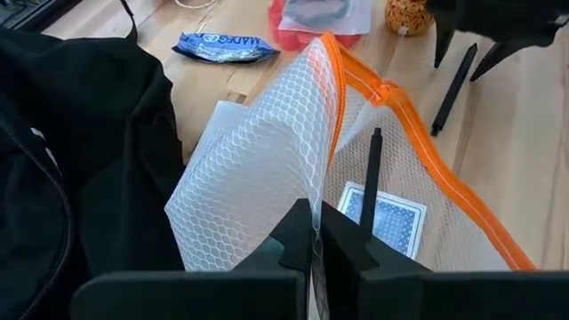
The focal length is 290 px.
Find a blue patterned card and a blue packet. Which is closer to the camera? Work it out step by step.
Blue patterned card: pixel (400, 213), depth ≈ 24.4 cm
Blue packet: pixel (212, 48), depth ≈ 36.1 cm
Depths: 24.4 < 36.1
Answer: blue patterned card
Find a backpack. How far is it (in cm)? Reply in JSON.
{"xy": [92, 164], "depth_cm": 25.4}
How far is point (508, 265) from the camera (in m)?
0.22
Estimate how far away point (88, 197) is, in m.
0.23
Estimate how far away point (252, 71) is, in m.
0.35
